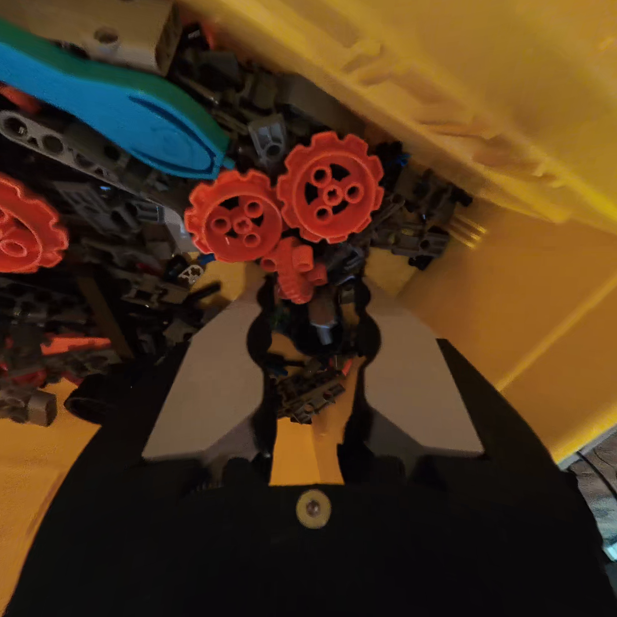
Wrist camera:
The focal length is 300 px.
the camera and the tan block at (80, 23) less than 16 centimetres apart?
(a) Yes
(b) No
(a)
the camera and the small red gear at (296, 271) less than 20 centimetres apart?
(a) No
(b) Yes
(b)
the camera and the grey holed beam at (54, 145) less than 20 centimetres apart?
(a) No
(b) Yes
(b)
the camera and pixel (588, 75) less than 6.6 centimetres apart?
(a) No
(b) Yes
(b)
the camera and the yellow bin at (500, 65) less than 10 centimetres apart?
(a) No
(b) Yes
(b)
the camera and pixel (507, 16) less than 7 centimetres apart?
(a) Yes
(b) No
(a)
